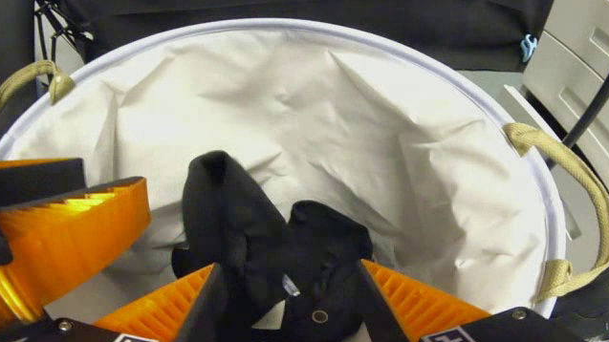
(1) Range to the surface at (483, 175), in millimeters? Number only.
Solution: 196
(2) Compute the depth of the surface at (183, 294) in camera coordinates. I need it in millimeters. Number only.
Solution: 111
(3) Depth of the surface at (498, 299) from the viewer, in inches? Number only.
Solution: 6.0
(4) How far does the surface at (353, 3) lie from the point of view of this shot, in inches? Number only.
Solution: 28.3
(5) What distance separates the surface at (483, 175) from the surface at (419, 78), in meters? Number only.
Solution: 0.102
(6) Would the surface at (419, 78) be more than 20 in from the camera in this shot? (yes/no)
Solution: No.
